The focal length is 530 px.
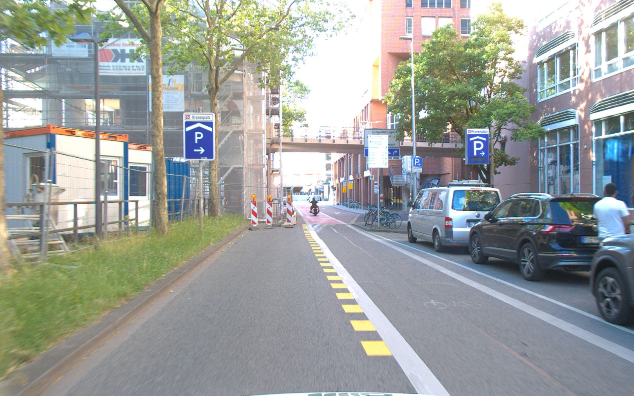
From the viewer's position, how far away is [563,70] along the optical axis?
28.6 meters

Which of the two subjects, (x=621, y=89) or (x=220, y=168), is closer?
(x=621, y=89)

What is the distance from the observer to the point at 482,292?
885cm

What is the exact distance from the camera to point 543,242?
9.84m

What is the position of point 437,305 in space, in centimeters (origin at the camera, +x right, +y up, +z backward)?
(167, -153, -772)

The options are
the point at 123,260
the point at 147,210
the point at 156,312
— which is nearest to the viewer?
the point at 156,312

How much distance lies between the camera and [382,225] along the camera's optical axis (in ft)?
91.9

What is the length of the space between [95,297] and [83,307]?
38 cm

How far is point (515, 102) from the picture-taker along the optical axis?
24.4 m

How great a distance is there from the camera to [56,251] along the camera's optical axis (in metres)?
9.47

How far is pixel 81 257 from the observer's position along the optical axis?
8919 millimetres

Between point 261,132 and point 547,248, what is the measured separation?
2441 cm

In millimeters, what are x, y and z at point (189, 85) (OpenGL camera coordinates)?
(-8345, 6552, -33551)

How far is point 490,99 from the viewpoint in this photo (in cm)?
2433

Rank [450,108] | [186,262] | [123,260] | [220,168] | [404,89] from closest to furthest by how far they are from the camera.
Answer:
1. [123,260]
2. [186,262]
3. [450,108]
4. [404,89]
5. [220,168]

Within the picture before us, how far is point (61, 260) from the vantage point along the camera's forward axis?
365 inches

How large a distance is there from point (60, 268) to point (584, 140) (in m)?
22.5

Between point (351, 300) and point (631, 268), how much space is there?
374cm

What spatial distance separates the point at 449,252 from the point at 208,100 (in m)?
21.9

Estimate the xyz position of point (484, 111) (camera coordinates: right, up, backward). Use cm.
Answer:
(788, 387, -2592)

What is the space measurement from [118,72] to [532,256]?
27.2 metres

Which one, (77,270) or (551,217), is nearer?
(77,270)

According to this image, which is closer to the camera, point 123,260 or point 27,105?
point 123,260
